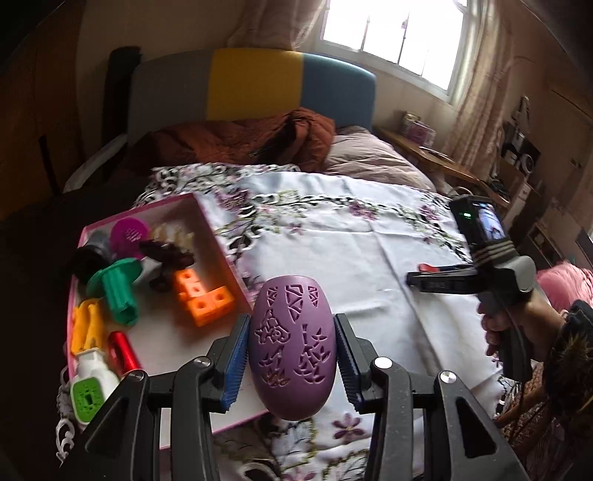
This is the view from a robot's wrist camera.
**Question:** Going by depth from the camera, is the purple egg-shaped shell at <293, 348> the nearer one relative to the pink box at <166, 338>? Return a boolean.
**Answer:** True

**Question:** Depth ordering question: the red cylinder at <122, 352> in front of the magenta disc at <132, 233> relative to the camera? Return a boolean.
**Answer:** True

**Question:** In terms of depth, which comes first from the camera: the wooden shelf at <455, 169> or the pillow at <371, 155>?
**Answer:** The pillow.

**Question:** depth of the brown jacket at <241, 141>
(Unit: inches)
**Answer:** 25.4 in.

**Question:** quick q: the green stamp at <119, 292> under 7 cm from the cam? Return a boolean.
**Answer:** False

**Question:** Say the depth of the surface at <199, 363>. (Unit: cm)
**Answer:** 7.2 cm.

